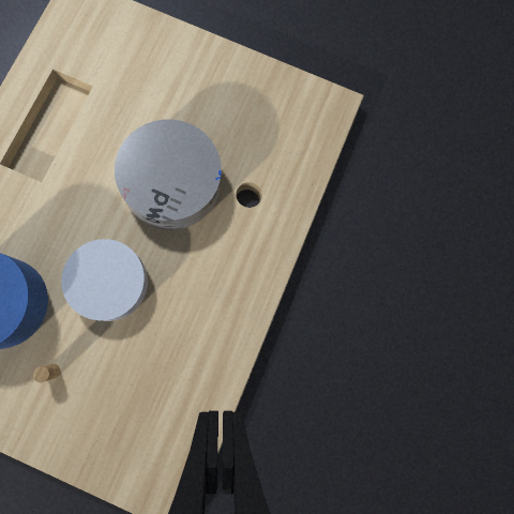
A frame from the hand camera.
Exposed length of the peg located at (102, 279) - 0.012 m
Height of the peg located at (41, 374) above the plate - 0.014 m
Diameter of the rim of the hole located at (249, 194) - 0.012 m
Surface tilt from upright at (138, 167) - 90 degrees
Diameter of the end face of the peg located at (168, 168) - 0.046 m
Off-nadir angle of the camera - 12 degrees
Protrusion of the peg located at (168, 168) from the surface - 0.017 m
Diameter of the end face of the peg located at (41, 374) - 0.006 m
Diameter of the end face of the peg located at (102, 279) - 0.035 m
